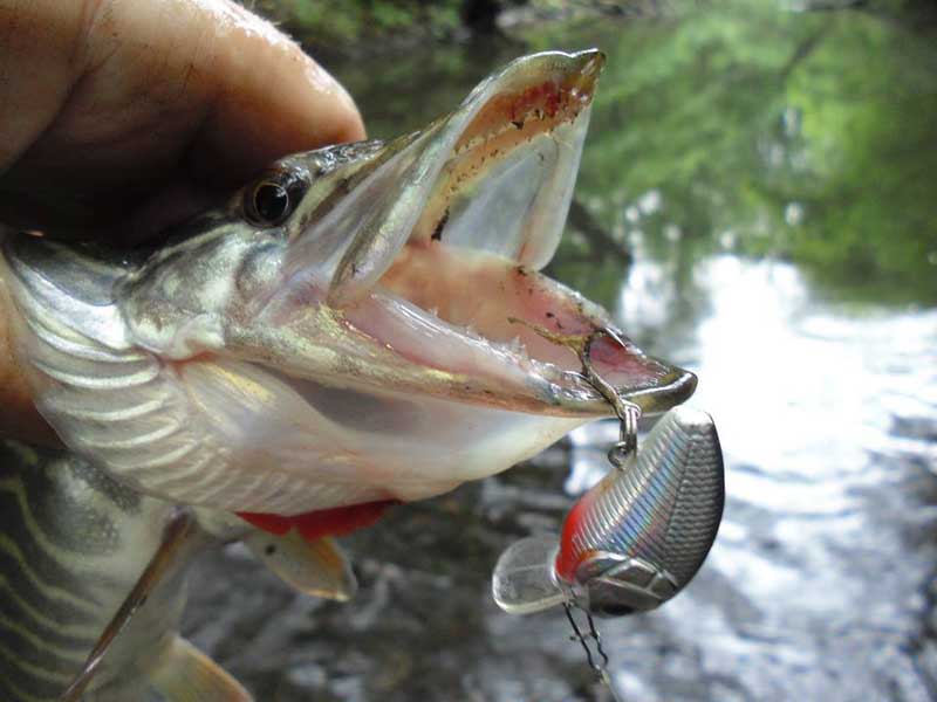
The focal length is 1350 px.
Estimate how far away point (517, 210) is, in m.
0.28
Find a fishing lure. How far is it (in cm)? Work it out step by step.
Pixel: (626, 525)
Edge pixels: (527, 613), (710, 417)
Size in the image = √((710 − 527)² + (613 − 417)²) = 268 px
True size ≈ 4.5 cm
Depth = focal length × true size / size in the image = 1350 × 4.5 / 268 = 22.7 cm
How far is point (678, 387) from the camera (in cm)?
23.8
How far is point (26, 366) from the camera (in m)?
0.28
